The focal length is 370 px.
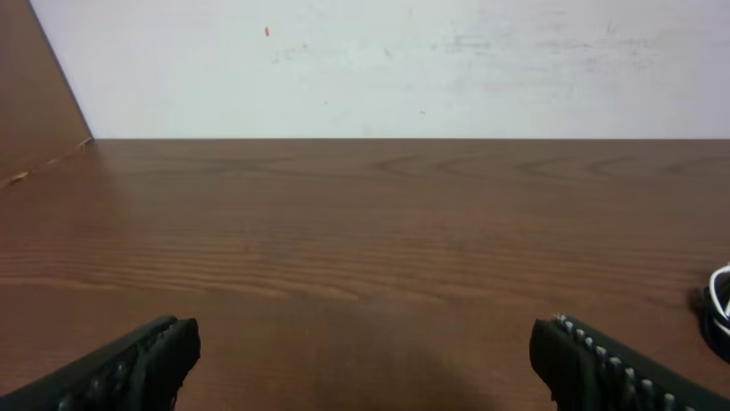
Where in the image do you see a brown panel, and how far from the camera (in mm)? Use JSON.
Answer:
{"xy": [41, 103], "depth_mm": 557}

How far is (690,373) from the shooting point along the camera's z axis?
0.830 feet

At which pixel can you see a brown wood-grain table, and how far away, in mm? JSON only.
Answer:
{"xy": [365, 228], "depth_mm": 403}

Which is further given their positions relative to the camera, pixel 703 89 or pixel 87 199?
pixel 703 89

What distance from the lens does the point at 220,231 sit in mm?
409

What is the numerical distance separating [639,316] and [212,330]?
0.342 metres

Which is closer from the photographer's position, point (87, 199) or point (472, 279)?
point (472, 279)

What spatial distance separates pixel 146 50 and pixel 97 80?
0.108 m

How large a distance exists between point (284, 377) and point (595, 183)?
435 mm

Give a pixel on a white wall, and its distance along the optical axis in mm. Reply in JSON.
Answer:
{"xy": [398, 69], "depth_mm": 551}

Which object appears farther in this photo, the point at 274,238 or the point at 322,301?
the point at 274,238

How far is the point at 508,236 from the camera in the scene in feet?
1.260

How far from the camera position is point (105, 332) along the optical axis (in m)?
0.296

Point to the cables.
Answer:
(720,299)

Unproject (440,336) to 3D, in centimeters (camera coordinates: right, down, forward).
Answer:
(5.6, 10.0, 28.5)

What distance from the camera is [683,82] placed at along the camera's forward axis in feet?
1.742

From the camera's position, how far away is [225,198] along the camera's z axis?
18.42 inches

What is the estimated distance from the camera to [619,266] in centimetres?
34.2

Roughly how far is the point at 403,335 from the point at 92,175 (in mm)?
513

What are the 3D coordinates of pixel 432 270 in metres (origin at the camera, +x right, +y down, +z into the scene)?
(0.061, 0.059, 0.346)

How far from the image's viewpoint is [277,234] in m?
0.400
